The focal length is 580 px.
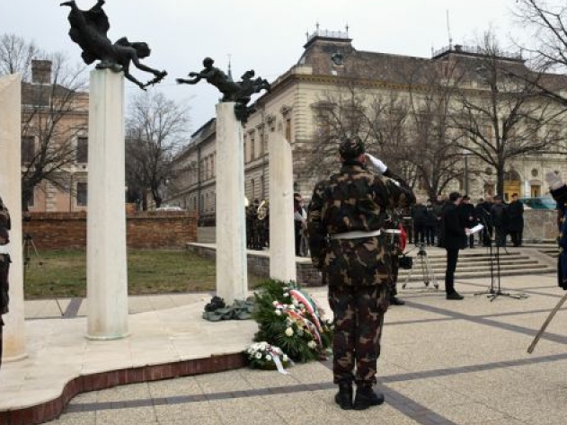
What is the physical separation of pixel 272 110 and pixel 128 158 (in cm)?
1522

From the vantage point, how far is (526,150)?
95.4 ft

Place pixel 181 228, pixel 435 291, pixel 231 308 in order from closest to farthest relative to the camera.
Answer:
pixel 231 308 < pixel 435 291 < pixel 181 228

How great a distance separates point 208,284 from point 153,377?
8954mm

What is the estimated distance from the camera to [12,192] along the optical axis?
19.5 feet

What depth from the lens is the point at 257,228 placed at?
22083 mm

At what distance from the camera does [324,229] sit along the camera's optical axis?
4.89 m

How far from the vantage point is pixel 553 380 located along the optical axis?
5.56 metres

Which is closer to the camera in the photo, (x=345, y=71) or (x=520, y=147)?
(x=520, y=147)

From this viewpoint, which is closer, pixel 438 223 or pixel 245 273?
pixel 245 273

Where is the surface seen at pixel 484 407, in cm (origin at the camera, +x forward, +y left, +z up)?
(476, -166, -160)

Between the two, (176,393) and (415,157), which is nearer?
(176,393)

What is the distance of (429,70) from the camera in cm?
4242

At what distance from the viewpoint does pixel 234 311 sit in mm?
8456

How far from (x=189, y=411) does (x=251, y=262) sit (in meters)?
12.9

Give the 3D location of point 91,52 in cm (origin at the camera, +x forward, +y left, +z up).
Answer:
(704, 233, 194)

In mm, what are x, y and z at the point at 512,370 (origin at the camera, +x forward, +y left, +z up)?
(6001, -2374, -1639)

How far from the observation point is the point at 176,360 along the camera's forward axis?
595 cm

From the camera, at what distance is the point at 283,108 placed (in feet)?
183

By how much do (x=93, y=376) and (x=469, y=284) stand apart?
11341 mm

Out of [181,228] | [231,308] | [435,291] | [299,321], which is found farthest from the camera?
[181,228]

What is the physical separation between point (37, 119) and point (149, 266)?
23.4 m

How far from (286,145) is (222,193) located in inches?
52.1
